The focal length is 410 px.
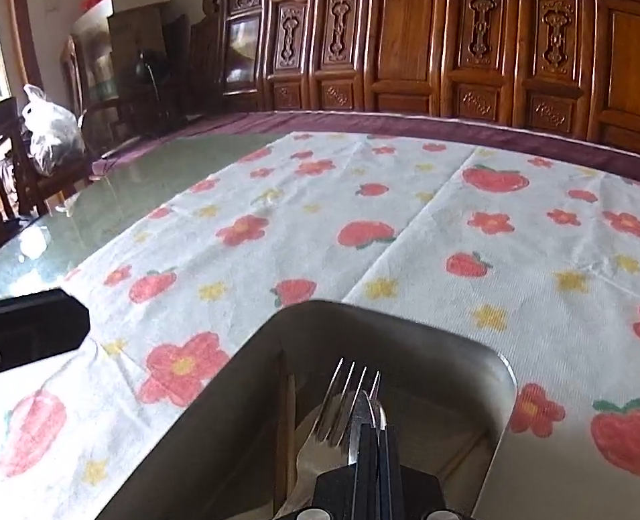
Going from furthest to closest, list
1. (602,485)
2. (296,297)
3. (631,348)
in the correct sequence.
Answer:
1. (296,297)
2. (631,348)
3. (602,485)

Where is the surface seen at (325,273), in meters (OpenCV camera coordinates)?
(0.004, 0.011, 0.325)

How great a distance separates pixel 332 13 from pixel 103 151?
1001mm

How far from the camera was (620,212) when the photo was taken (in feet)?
1.183

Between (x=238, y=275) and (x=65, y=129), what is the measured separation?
166.1 cm

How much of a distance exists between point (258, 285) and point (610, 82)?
109.5 centimetres

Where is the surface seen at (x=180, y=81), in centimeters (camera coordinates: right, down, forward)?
(-65.0, -83.7, 170.4)

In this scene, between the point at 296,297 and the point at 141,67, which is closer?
the point at 296,297

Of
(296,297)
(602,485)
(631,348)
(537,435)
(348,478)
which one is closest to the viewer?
(348,478)

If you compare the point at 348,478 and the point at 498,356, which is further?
the point at 498,356

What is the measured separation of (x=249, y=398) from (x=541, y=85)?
115.2cm

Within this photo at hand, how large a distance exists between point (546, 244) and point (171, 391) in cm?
31.6

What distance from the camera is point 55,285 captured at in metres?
0.410

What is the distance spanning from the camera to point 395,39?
1.179 m

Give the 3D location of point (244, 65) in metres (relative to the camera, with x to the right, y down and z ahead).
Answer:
(-0.326, -0.812, 1.560)

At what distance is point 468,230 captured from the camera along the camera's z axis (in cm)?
35.4

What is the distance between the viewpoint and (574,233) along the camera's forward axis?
331 millimetres

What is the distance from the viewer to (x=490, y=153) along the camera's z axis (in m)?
0.525

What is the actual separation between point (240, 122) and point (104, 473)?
1392 mm

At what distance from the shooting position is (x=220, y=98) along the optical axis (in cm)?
167.4

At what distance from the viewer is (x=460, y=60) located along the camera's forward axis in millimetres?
1083

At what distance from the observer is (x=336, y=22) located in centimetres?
127.4
